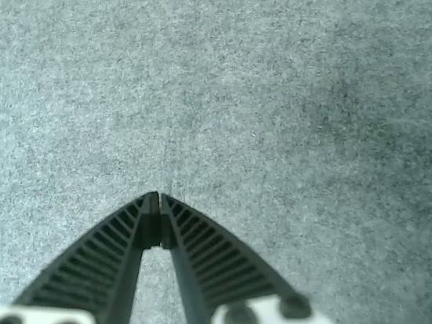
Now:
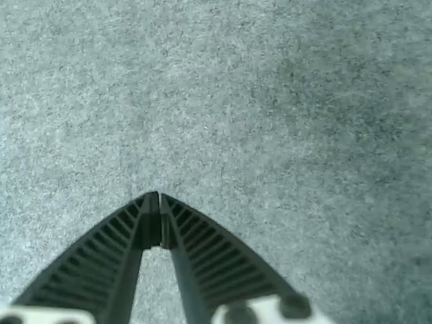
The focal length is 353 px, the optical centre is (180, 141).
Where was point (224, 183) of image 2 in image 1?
[264, 191]
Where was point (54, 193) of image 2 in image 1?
[96, 178]
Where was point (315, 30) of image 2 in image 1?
[374, 55]
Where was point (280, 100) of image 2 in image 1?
[331, 117]
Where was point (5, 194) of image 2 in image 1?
[49, 172]
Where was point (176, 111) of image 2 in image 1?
[226, 115]
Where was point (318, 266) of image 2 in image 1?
[350, 286]
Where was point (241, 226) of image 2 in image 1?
[276, 236]
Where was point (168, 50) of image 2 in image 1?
[225, 56]
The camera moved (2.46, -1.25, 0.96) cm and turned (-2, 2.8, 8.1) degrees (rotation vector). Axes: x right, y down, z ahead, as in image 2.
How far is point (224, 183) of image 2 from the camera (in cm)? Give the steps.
In image 1: (264, 191)
Lens distortion: small
Corrected for the turn = (264, 191) rotated by (2, -2.8, -8.1) degrees = (251, 167)
Disparity in x = 251 - 224 = 27 px
Pixels from centre = 251 - 180 = 71 px
Depth = (focal length * move right - pixels from centre * move ahead) / disparity = (353 * 2.46 - 71 * 0.96) / 27 = (868.38 - 68.16) / 27 = 800.22 / 27 = 29.6 cm
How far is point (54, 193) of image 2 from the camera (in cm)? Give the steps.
In image 1: (96, 178)
Lens distortion: small
Corrected for the turn = (96, 178) rotated by (2, -2.8, -8.1) degrees = (83, 179)
Disparity in x = 83 - 54 = 29 px
Pixels from centre = 83 - 180 = -97 px
Depth = (focal length * move right - pixels from centre * move ahead) / disparity = (353 * 2.46 - (-97) * 0.96) / 29 = (868.38 - (-93.12)) / 29 = 961.5 / 29 = 33.2 cm
